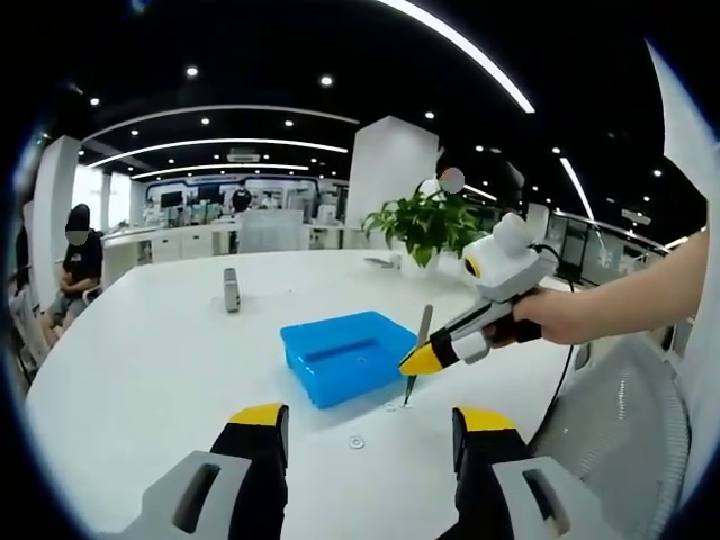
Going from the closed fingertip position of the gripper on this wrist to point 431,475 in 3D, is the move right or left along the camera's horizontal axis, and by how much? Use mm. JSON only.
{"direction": "right", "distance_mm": 53}

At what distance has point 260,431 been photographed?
0.249 feet

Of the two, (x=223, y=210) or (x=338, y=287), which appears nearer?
(x=338, y=287)

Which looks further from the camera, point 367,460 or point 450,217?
point 450,217

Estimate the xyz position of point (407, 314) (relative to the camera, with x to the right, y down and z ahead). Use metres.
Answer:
(0.081, 0.050, 0.536)

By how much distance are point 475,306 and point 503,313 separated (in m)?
0.06

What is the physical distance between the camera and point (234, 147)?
382.5 centimetres

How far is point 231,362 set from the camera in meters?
0.29

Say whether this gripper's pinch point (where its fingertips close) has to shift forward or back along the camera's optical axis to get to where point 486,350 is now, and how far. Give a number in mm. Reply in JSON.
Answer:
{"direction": "forward", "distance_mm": 89}

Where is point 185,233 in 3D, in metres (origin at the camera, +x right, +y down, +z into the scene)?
(-1.967, -0.620, 1.860)

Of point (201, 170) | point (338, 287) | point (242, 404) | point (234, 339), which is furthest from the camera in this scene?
point (201, 170)

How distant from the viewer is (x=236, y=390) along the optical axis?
0.807 ft

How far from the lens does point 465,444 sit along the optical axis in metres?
0.07

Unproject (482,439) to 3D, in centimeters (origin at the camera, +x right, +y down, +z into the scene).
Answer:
(4.1, 5.4, 6.9)

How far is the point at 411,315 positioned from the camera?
1.747ft

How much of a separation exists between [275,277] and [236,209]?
4.79 m

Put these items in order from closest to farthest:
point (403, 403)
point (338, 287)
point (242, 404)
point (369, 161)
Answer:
point (242, 404)
point (403, 403)
point (338, 287)
point (369, 161)

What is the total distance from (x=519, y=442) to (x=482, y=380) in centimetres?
29.6

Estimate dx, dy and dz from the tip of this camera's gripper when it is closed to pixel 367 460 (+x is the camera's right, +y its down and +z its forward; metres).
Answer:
(-0.008, 0.104, 0.072)

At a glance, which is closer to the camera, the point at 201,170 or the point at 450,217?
the point at 450,217

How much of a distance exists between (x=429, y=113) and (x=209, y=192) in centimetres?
456.2

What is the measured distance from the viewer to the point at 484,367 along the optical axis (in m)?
0.35

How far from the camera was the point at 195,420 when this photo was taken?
0.595ft

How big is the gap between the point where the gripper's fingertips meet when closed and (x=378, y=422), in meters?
0.15

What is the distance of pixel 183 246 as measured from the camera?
188.4 centimetres

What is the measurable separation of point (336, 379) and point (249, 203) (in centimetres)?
532.4

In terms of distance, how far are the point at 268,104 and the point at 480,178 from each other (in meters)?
4.32
